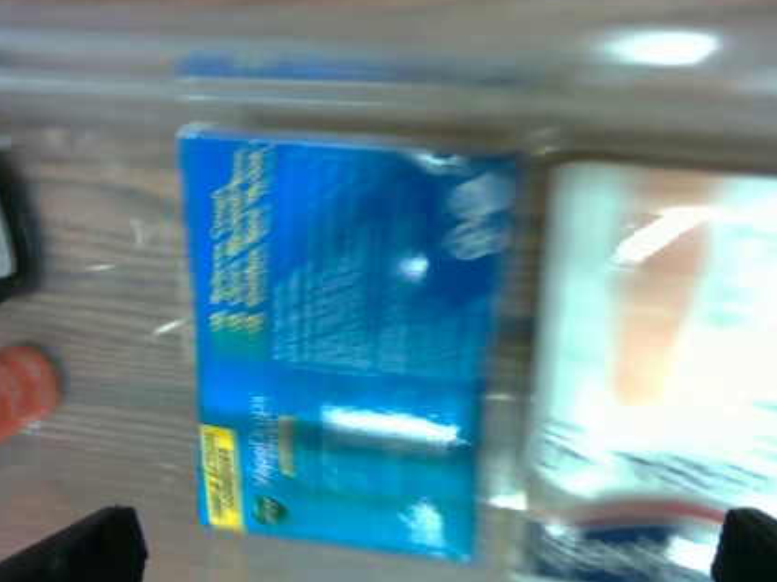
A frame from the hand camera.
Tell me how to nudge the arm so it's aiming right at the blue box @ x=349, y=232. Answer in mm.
Left 18 mm; up 30 mm.
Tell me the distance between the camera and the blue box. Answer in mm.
148 mm.
